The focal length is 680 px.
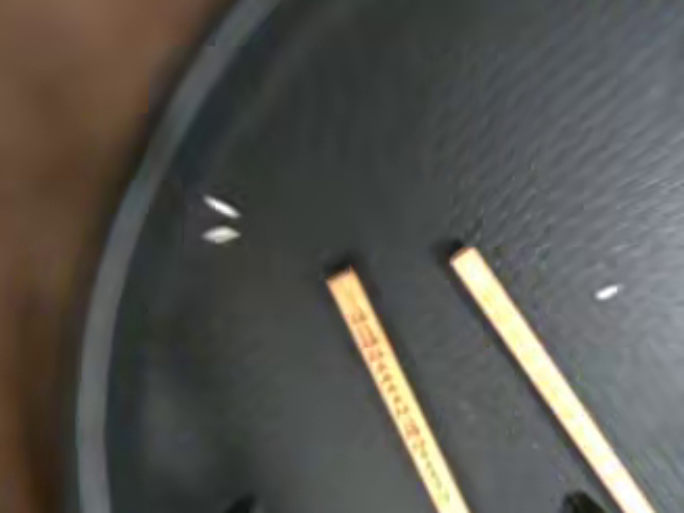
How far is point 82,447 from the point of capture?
200 millimetres

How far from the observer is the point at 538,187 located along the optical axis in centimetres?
18.4

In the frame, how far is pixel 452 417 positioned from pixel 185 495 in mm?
82

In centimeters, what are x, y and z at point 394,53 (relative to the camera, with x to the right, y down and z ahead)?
(1.4, -5.3, 18.0)

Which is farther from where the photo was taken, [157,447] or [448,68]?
[157,447]

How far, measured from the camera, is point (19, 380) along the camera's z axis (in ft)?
0.659

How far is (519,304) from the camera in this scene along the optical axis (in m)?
0.190

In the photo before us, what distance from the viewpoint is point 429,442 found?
197mm

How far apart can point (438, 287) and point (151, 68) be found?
0.315 feet

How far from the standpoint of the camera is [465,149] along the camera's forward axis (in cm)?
18.3

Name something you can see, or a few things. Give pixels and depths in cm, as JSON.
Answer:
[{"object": "chopsticks", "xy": [402, 405], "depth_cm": 19.6}]

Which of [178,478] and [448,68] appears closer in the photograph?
[448,68]

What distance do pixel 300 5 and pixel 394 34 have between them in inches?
0.98

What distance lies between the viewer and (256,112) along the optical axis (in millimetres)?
183

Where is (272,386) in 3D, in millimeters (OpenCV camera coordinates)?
(-19, 37, 197)

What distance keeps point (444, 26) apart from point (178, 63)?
2.76 inches

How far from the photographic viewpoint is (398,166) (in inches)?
7.27

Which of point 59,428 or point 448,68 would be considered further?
point 59,428
